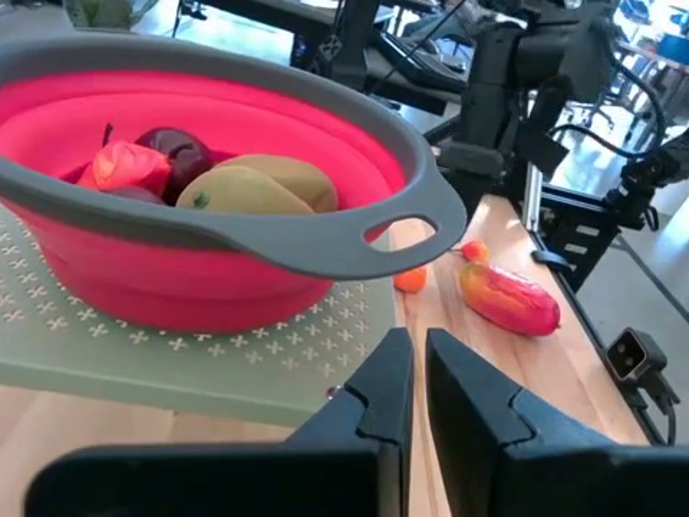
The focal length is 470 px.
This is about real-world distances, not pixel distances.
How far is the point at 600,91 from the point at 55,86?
398 mm

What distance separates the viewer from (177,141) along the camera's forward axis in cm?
24.4

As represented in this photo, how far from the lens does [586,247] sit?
0.88 m

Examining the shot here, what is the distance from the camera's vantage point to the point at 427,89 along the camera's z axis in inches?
43.59

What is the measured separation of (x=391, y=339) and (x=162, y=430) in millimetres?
286

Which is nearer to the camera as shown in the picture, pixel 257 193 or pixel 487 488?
pixel 487 488

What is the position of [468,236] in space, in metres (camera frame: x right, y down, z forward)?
(0.185, -0.033, 0.683)

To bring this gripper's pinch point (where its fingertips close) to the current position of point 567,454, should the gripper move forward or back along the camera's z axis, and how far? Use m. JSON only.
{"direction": "back", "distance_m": 0.066}

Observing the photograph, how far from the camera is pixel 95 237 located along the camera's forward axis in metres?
0.14

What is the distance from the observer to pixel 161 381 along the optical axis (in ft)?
0.59

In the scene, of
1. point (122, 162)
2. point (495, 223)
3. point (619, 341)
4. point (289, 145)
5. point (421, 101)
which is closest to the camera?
point (122, 162)

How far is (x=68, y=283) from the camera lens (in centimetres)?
19.5

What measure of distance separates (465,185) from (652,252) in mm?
3136

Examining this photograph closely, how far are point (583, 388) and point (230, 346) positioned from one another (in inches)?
15.77

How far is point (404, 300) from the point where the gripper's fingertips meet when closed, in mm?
410

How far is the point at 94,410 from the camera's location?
330mm

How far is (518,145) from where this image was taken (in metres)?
0.46

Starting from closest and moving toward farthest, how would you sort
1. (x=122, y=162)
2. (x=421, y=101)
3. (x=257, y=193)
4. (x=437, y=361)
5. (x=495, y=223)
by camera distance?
(x=437, y=361)
(x=257, y=193)
(x=122, y=162)
(x=495, y=223)
(x=421, y=101)

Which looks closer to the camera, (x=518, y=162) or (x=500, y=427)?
(x=500, y=427)

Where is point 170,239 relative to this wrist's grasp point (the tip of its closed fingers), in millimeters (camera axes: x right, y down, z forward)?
(-66, -26, 27)

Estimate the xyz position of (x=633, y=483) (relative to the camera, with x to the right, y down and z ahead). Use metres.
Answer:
(0.022, 0.017, 0.034)

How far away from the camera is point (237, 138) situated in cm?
29.2

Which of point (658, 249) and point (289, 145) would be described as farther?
point (658, 249)

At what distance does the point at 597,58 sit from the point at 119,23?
1.939 feet

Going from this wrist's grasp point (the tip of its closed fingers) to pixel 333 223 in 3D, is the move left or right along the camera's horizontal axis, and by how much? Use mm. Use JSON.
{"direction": "left", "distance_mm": 20}

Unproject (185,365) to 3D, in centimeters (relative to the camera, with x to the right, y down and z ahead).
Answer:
(-6.3, 4.3, 18.9)

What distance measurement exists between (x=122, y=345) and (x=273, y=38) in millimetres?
1247
